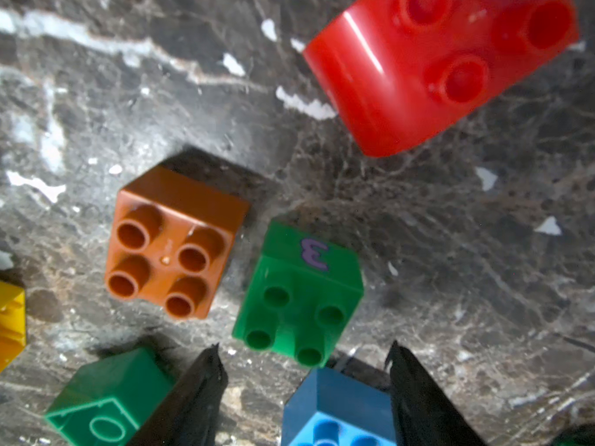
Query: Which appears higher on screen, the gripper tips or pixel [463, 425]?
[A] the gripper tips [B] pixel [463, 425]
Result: [A] the gripper tips
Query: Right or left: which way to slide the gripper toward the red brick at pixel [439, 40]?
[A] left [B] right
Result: [B] right
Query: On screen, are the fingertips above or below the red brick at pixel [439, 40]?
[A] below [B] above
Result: [A] below
